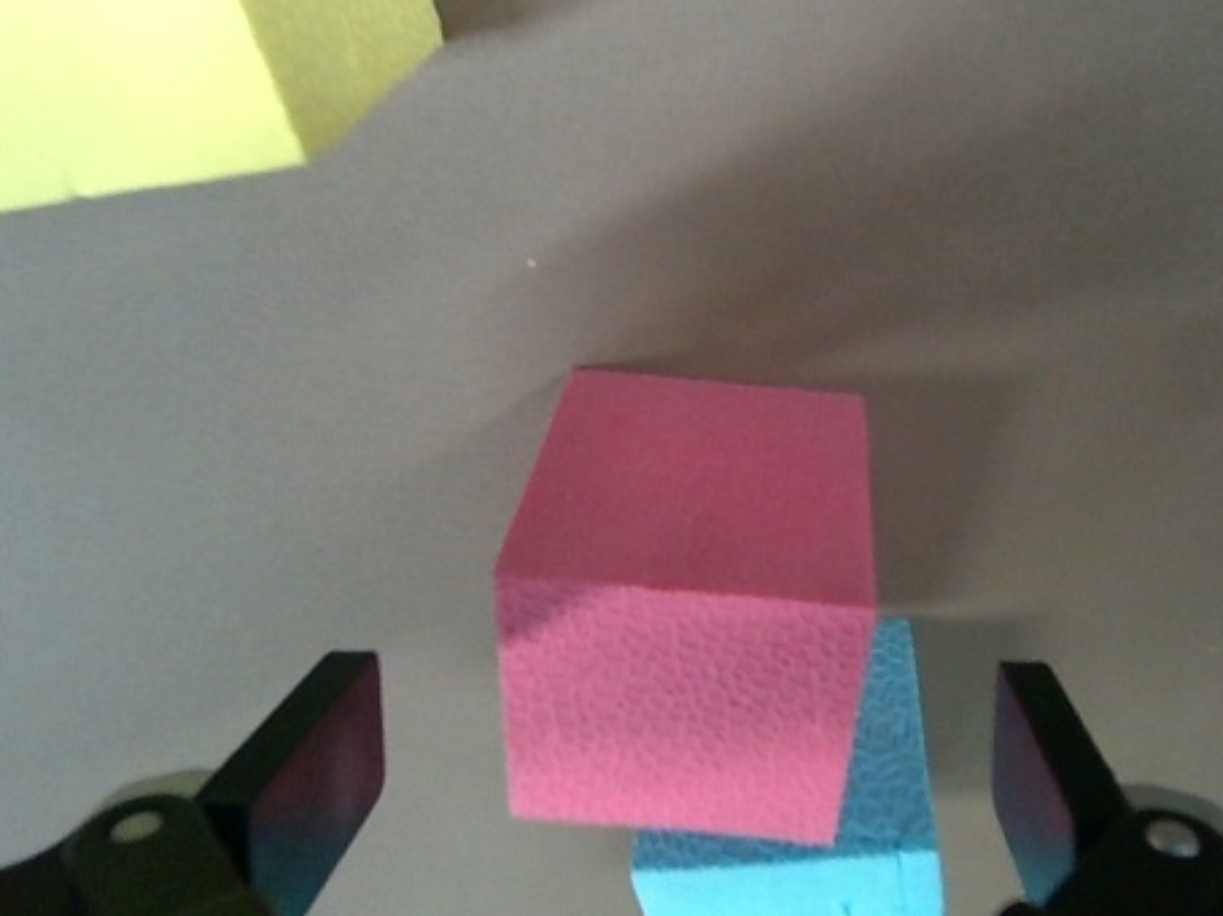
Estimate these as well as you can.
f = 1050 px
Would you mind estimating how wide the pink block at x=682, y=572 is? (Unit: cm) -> 5.8 cm
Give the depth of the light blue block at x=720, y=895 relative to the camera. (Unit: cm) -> 20.1 cm
